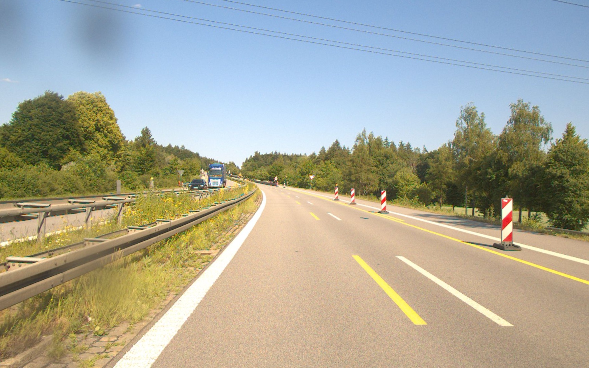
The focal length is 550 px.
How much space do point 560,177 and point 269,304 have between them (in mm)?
57958

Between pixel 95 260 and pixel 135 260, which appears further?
pixel 135 260

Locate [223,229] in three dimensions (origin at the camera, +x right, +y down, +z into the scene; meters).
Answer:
(-2.36, 1.44, 18.17)

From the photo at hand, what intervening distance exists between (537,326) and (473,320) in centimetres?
68

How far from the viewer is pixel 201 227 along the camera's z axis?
14.7 meters

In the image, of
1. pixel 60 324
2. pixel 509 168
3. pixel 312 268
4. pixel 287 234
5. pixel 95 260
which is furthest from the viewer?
pixel 509 168

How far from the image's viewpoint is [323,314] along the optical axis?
260 inches

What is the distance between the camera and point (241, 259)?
11.3 m

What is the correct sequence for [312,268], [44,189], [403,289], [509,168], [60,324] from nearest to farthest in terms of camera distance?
[60,324] < [403,289] < [312,268] < [44,189] < [509,168]

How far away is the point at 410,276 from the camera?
366 inches

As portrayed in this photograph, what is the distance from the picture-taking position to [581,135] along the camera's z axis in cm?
5793

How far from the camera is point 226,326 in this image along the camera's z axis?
6.05m

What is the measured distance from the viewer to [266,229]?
19.1 m

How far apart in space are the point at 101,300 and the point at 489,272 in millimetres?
6669

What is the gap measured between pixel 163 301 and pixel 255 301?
48.1 inches

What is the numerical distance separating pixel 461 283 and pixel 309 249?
5.01 meters

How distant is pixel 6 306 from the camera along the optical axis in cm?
438

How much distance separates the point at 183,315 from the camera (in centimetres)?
655

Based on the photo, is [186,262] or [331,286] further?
[186,262]

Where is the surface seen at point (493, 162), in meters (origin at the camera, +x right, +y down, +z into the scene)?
(25.85, -2.64, 70.86)

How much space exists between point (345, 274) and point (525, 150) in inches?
2509

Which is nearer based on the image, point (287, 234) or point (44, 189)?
point (287, 234)

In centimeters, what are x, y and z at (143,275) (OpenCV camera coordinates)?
(-218, 127, 793)
